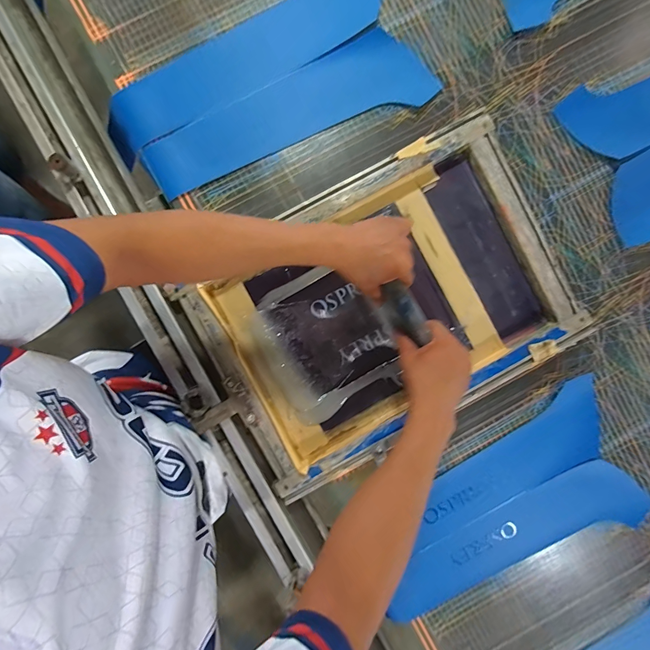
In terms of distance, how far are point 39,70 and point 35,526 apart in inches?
24.34

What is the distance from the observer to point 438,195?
546mm

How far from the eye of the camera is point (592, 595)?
1.885 feet

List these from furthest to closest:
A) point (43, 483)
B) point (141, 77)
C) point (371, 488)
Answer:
1. point (141, 77)
2. point (371, 488)
3. point (43, 483)

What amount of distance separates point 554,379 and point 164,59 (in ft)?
2.568

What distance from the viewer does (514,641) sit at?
0.570 m

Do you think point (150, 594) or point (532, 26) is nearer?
point (150, 594)

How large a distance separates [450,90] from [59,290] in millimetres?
589

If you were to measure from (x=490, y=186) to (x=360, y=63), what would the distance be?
27.3 cm

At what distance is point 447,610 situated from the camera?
0.558 m

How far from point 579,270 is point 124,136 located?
2.454ft

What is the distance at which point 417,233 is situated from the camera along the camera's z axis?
0.542m

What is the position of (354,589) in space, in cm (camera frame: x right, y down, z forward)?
(2.6, 23.4, 31.1)

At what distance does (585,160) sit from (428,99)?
269mm

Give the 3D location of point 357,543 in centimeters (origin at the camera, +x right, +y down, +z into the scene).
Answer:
(3.2, 20.9, 33.6)

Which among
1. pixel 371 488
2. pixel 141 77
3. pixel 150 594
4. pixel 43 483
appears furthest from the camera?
pixel 141 77

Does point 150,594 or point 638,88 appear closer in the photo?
point 150,594

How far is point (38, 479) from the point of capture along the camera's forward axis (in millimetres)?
205

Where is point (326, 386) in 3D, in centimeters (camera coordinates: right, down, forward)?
(0.3, 9.7, 54.9)

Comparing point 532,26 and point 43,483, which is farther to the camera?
point 532,26

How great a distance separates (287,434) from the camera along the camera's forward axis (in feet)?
1.784

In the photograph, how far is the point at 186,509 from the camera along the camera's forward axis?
1.077ft

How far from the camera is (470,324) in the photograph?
55.8 centimetres
